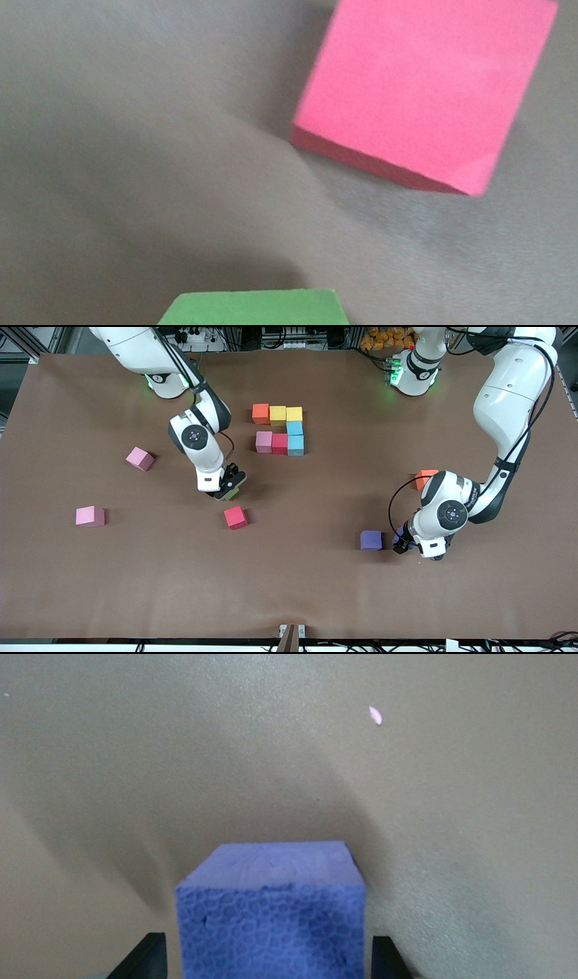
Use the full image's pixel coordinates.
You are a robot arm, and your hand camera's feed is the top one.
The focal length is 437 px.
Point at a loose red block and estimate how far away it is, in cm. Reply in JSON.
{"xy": [425, 74], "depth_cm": 12.4}
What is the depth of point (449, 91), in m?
0.125
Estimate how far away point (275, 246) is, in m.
0.188
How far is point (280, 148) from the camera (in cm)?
18.5
